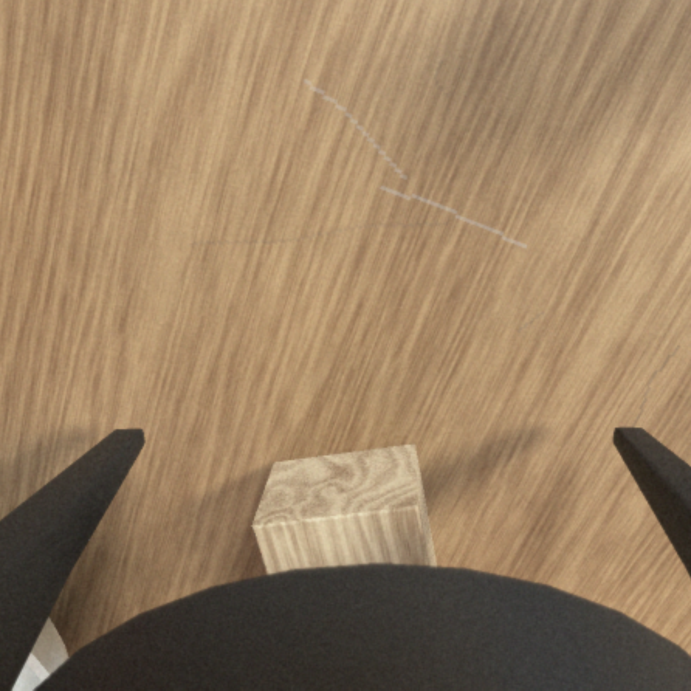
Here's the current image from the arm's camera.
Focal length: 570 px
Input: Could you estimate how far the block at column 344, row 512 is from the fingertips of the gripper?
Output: Roughly 0.017 metres.
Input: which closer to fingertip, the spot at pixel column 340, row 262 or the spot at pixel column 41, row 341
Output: The nearer one: the spot at pixel column 340, row 262.
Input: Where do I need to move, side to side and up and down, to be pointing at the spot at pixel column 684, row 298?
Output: Just 0.065 metres right and 0.025 metres up.
